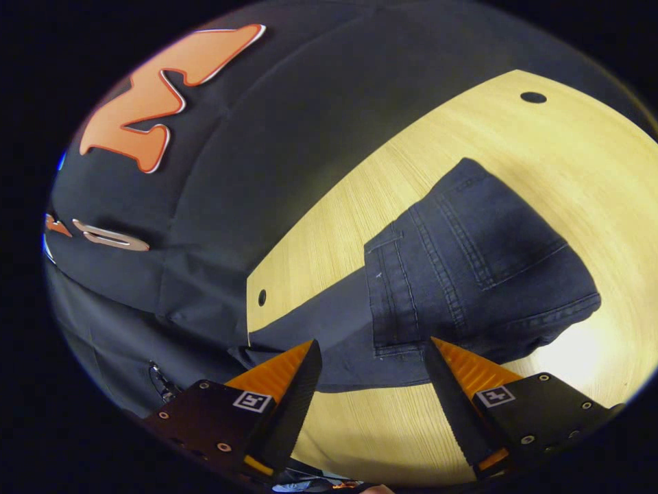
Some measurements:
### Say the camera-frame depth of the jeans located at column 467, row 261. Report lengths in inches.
Around 6.6 in.

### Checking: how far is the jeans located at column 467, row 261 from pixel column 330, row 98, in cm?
roughly 34.4 cm

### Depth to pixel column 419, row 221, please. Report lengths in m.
About 0.222 m from the camera.

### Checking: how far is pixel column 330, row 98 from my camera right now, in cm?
Depth: 28.7 cm.

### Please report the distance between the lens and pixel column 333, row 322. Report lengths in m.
About 0.324 m from the camera.

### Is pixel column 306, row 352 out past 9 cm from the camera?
yes

